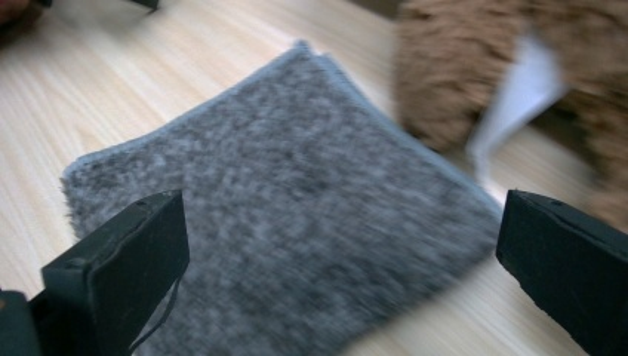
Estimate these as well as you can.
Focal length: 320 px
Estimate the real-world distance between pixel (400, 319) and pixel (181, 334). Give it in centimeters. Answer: 9.1 centimeters.
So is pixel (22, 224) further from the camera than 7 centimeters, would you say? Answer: Yep.
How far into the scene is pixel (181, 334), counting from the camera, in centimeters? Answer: 13.3 centimeters.
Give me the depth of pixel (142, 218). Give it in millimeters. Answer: 70 millimeters.
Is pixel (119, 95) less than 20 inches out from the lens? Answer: Yep.
